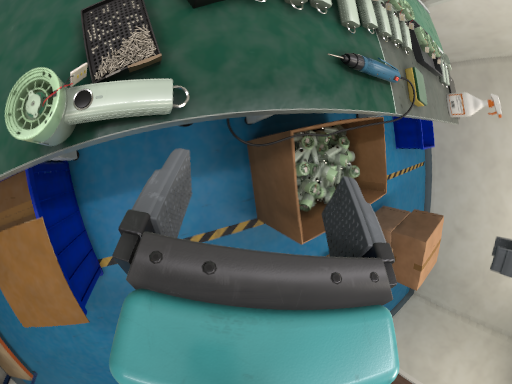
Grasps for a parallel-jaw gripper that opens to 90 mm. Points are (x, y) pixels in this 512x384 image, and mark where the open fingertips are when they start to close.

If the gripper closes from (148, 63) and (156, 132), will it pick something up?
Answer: No

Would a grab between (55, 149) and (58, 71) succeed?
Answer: Yes

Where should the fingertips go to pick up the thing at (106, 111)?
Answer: [[63, 68], [67, 143]]

